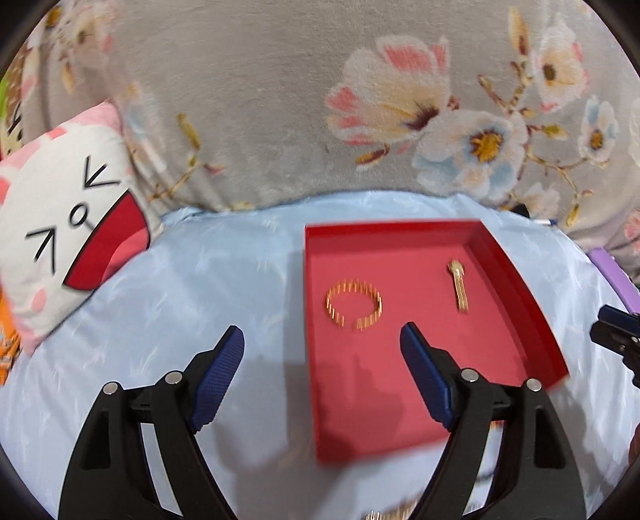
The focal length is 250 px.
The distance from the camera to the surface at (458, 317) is 237 millimeters.
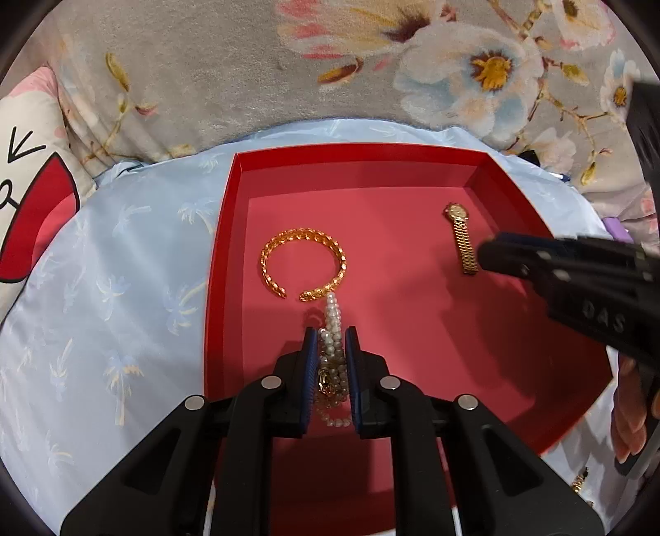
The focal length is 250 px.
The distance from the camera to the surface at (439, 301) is 165 millimeters.
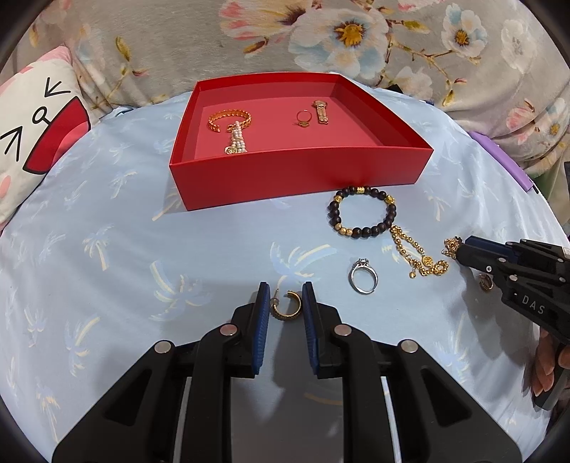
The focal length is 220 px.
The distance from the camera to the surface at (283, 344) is 109 millimeters.
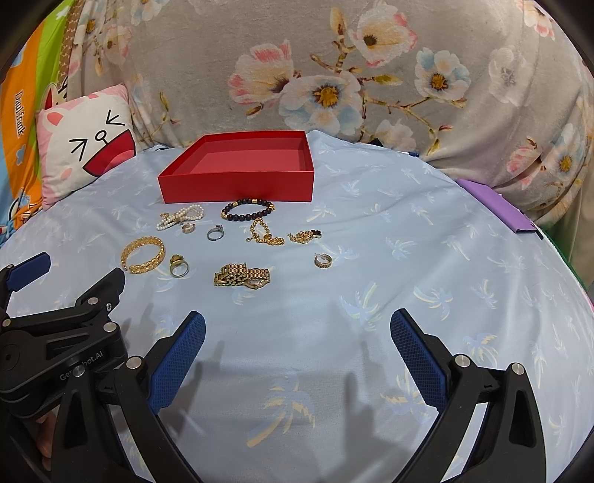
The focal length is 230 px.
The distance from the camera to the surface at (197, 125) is 568 millimeters.
